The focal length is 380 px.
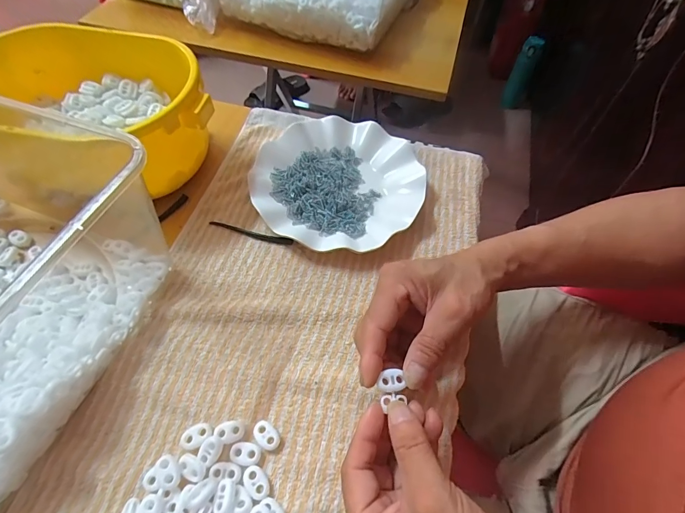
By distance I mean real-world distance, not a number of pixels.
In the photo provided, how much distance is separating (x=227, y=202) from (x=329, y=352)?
19.9cm

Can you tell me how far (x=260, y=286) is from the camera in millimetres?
354

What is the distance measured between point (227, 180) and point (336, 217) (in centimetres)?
13.7

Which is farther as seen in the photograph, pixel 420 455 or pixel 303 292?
pixel 303 292

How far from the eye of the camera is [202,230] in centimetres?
38.6

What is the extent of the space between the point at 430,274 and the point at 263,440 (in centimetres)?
17.6

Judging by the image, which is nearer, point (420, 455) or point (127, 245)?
point (420, 455)

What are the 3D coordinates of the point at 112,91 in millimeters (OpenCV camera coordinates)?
(-256, -184, 417)

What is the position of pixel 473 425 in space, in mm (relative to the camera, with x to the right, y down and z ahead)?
(144, 187, 415)

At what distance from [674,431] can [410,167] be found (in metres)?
0.309

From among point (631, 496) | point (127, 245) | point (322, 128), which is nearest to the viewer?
point (631, 496)

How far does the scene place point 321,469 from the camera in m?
0.275

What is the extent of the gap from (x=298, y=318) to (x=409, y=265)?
115mm

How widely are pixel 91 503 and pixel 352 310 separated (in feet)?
0.772

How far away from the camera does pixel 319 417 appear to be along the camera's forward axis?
29.4cm

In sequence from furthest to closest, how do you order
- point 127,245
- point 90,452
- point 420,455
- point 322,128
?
point 322,128 → point 127,245 → point 90,452 → point 420,455

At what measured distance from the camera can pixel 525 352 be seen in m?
0.384

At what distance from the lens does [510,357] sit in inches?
15.26

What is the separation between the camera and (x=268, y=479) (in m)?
0.269

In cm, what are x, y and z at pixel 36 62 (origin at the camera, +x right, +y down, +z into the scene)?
(-33.7, -21.4, 41.3)

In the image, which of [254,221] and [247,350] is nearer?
[247,350]

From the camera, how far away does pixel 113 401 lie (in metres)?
0.296

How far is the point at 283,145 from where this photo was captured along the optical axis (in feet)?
1.410
